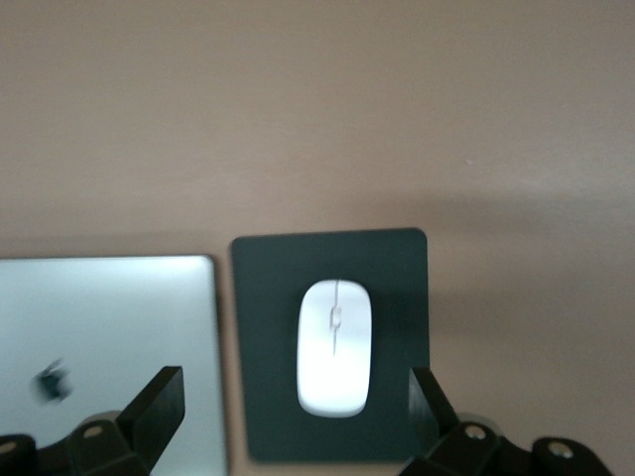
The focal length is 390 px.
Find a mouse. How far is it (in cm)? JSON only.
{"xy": [335, 319], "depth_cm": 30.9}
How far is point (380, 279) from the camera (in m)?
0.317
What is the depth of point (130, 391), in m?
0.335
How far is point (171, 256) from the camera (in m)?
0.319
